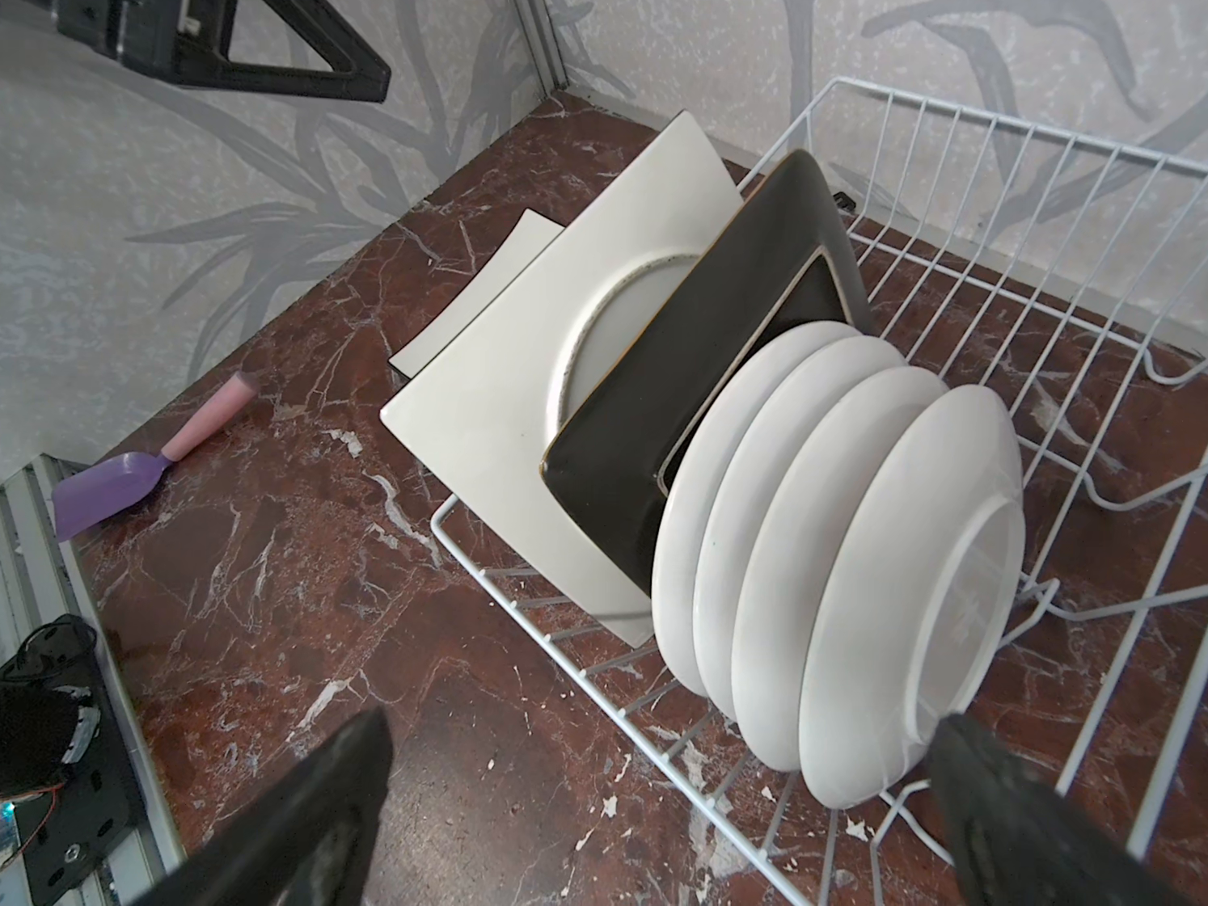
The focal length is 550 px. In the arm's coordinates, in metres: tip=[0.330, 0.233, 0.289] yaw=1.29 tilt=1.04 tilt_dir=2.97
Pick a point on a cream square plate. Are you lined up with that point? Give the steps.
Cream square plate: pixel (484, 406)
Going straight down, the gripper lands at: (733, 778)
Gap right in the image ≈ -0.087 m
Gap up in the image ≈ 0.128 m
Image right, in the arm's axes = (cos(yaw), sin(yaw)) = (cos(1.29), sin(1.29)) = (0.277, 0.961)
Image up, in the arm's axes = (-sin(yaw), cos(yaw)) = (-0.961, 0.277)
Move = gap right × image right + gap up × image up = -0.087 × (0.277, 0.961) + 0.128 × (-0.961, 0.277) = (-0.147, -0.048) m
New position = tip + move = (0.330, 0.233) + (-0.147, -0.048) = (0.183, 0.185) m
Distance to move = √((-0.147)² + (-0.048)²) = 0.155 m
Lined up (within 0.02 m)? 0.155 ≥ 0.02, so no
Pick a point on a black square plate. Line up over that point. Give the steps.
Black square plate: pixel (703, 373)
Going straight down, the gripper lands at: (733, 778)
Gap right in the image ≈ 0.009 m (as if seen from straight overhead; perspective puts the point's pixel left of the landing spot)
Gap up in the image ≈ 0.136 m
Image right, in the arm's axes = (cos(yaw), sin(yaw)) = (cos(1.29), sin(1.29)) = (0.277, 0.961)
Image up, in the arm's axes = (-sin(yaw), cos(yaw)) = (-0.961, 0.277)
Move = gap right × image right + gap up × image up = 0.009 × (0.277, 0.961) + 0.136 × (-0.961, 0.277) = (-0.128, 0.046) m
New position = tip + move = (0.330, 0.233) + (-0.128, 0.046) = (0.202, 0.279) m
Distance to move = √((-0.128)² + 0.046²) = 0.136 m
Lined up before moving (within 0.02 m)? 0.136 ≥ 0.02, so no
